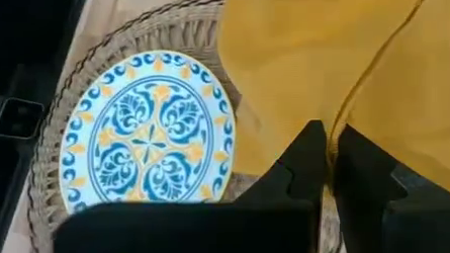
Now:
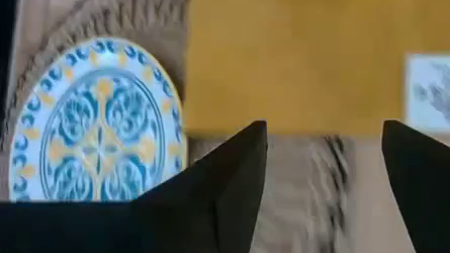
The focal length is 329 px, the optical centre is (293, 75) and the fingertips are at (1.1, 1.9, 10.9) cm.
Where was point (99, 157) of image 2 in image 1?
[148, 149]
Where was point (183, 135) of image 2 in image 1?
[231, 146]
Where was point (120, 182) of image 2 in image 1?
[165, 174]
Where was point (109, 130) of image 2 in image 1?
[161, 128]
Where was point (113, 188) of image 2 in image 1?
[157, 178]
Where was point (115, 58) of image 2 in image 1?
[179, 70]
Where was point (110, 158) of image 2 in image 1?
[158, 152]
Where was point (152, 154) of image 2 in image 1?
[198, 156]
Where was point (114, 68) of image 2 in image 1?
[176, 78]
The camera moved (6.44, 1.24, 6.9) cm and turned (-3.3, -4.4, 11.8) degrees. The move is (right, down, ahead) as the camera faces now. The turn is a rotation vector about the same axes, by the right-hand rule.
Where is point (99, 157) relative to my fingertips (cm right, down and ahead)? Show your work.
In image 1: (148, 149)
Lens distortion: small
Corrected for the turn = (148, 149) rotated by (3.3, 4.4, -11.8) degrees = (194, 152)
Shift in x = 194 - 99 = 95 px
Pixels from centre = 194 - 293 = -99 px
Depth = (focal length * move right - pixels from centre * move ahead) / shift = (329 * 6.44 - (-99) * 6.9) / 95 = (2118.76 - (-683.1)) / 95 = 2801.86 / 95 = 29.5 cm
Right of the camera ≈ -17.6 cm
Down from the camera ≈ 7.4 cm
From the fingertips = (right, down, depth) - fingertips = (-17.6, 7.4, 29.5) - (1.1, 1.9, 10.9) = (-18.7, 5.5, 18.6) cm
Between the fingers? no
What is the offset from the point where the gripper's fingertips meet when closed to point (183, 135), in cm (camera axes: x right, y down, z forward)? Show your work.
In image 1: (231, 146)
Lens distortion: small
Corrected for the turn = (231, 146) rotated by (3.3, 4.4, -11.8) degrees = (271, 134)
Shift in x = 271 - 183 = 88 px
Pixels from centre = 271 - 293 = -22 px
Depth = (focal length * move right - pixels from centre * move ahead) / shift = (329 * 6.44 - (-22) * 6.9) / 88 = (2118.76 - (-151.8)) / 88 = 2270.56 / 88 = 25.8 cm
Right of the camera = (x - centre x) * depth / focal length = (183 - 293) * 25.8 / 329 = -8.6 cm
Down from the camera = (y - centre y) * depth / focal length = (135 - 75) * 25.8 / 329 = 4.7 cm
From the fingertips = (right, down, depth) - fingertips = (-8.6, 4.7, 25.8) - (1.1, 1.9, 10.9) = (-9.7, 2.8, 14.9) cm
Between the fingers? no
